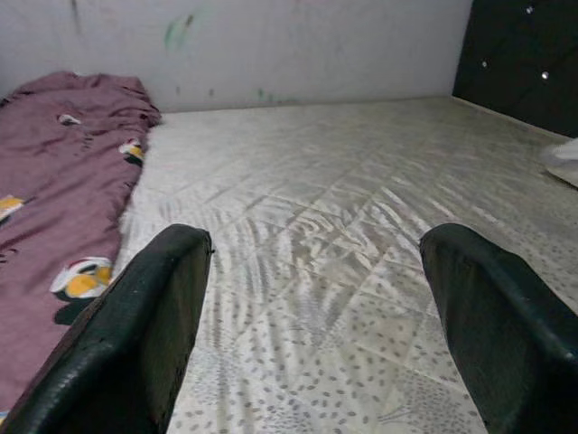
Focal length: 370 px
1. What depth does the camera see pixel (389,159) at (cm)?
95.7 cm
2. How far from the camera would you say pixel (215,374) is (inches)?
16.4 in
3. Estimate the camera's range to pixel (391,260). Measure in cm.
59.3 cm
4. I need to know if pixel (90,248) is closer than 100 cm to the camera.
yes
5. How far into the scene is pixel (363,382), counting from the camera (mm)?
407 mm
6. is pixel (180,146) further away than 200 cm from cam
no
